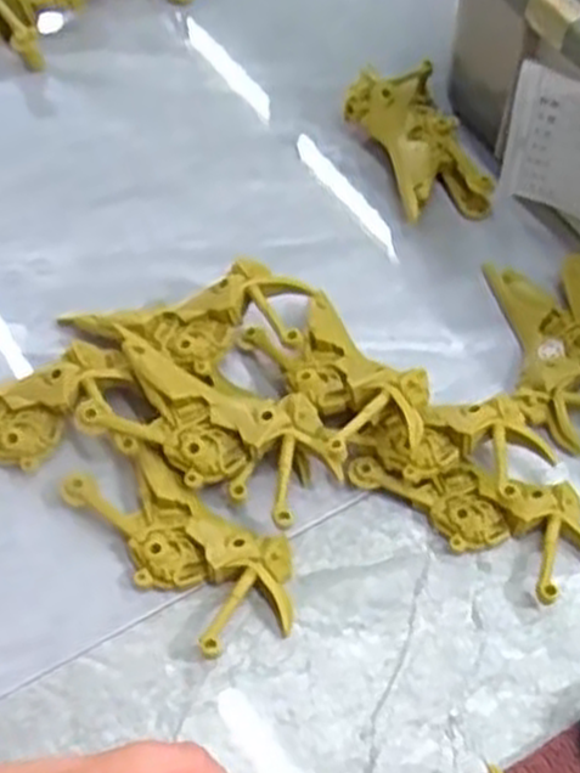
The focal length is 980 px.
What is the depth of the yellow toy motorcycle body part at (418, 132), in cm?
47.6
